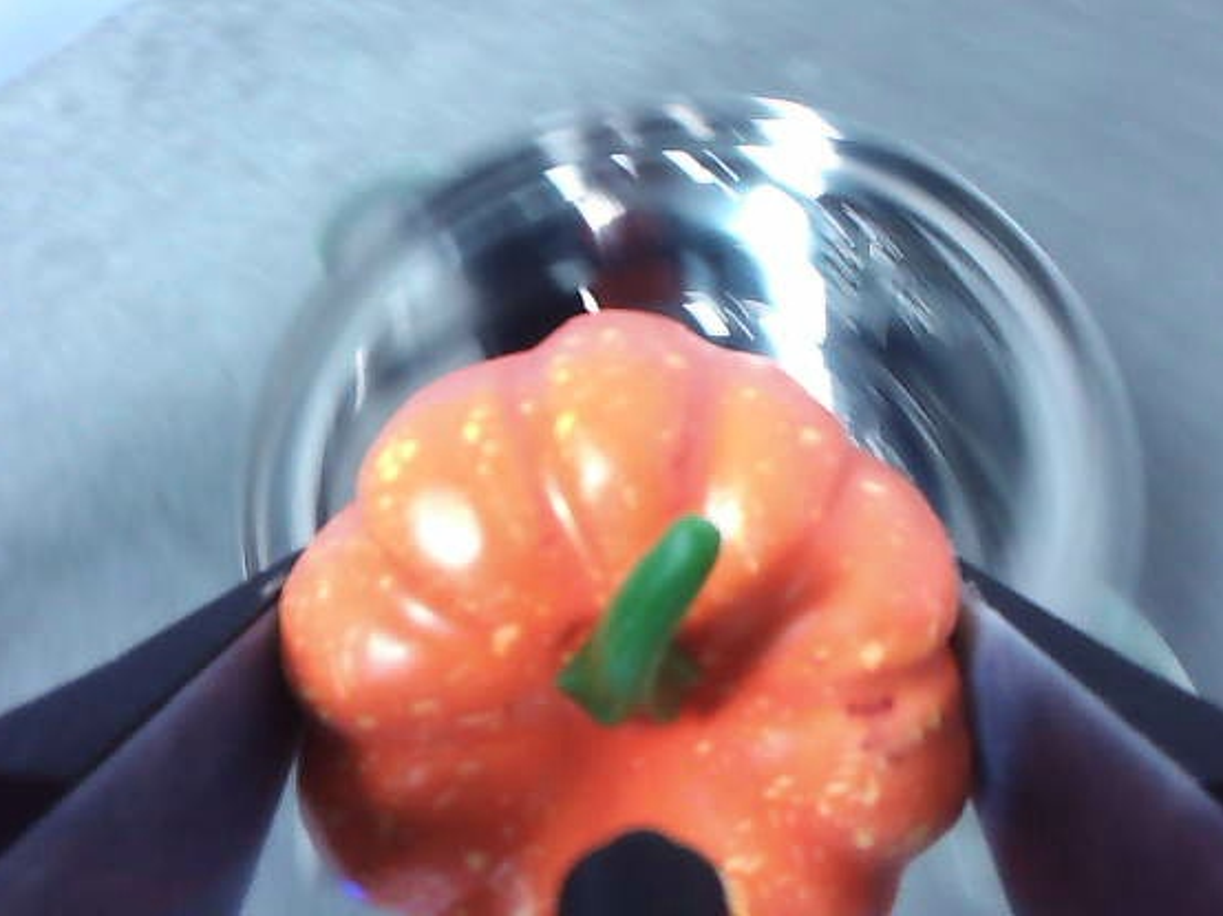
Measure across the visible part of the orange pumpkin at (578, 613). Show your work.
Actual span ≈ 6.4 cm
Opposite edges: (281, 613), (954, 613)
Span in the image = 954 − 281 = 673 px
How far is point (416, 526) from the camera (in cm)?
9.0
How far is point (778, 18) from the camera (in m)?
0.58
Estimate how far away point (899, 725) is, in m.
0.09
